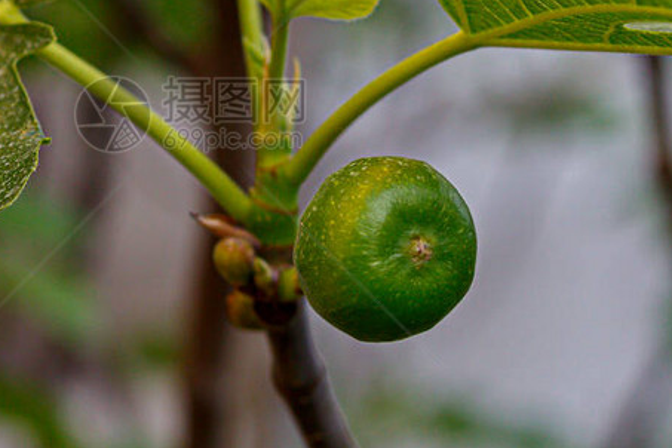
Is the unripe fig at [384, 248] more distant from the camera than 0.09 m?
Yes

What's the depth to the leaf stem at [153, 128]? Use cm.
About 20.5 cm from the camera.

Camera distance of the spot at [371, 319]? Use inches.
I'd say 7.3 in.

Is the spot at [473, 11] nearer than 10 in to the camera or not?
Yes

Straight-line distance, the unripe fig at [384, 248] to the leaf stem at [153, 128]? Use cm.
Estimated: 3.9 cm.

